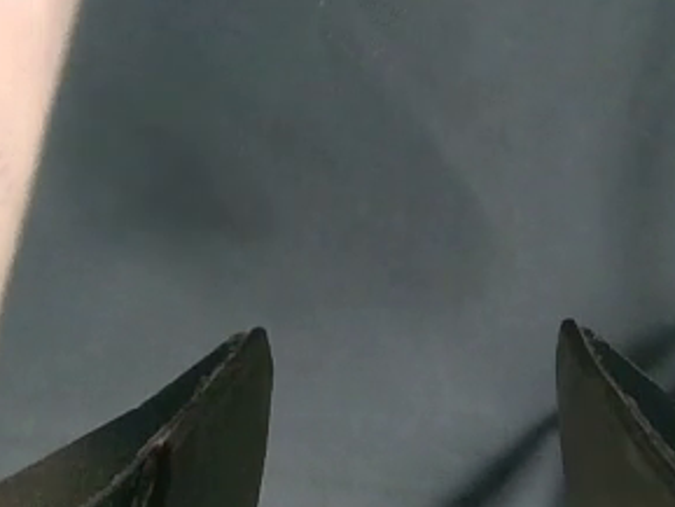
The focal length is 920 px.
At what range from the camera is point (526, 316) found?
0.19 m

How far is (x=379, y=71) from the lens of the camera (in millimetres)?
161

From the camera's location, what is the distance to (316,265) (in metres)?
0.18

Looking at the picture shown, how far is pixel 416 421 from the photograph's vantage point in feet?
0.67

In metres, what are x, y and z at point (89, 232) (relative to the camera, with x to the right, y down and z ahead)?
(-0.048, -0.004, 0.183)

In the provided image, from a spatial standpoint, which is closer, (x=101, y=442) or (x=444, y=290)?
(x=101, y=442)

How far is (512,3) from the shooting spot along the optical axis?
0.503ft

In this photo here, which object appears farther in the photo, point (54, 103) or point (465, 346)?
point (465, 346)

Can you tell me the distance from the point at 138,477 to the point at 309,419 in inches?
4.59

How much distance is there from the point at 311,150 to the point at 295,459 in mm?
77

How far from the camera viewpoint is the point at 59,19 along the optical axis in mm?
161

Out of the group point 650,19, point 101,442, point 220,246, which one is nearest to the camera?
point 101,442

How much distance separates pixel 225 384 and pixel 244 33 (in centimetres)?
6.8

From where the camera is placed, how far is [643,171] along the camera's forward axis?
0.17 meters

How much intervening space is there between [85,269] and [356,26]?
7.4cm

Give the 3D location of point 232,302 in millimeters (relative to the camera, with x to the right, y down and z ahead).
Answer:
(-21, 10, 190)

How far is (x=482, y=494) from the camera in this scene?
0.21 m

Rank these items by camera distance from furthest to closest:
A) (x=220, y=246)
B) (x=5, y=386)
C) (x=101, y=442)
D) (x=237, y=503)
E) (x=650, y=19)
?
(x=5, y=386)
(x=220, y=246)
(x=650, y=19)
(x=237, y=503)
(x=101, y=442)

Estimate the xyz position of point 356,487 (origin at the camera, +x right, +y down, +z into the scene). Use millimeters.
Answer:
(5, 54, 215)

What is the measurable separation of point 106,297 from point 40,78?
4.7cm

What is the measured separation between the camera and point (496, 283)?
183 millimetres

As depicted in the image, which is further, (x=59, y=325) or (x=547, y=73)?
(x=59, y=325)

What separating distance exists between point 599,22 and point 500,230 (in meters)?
0.04
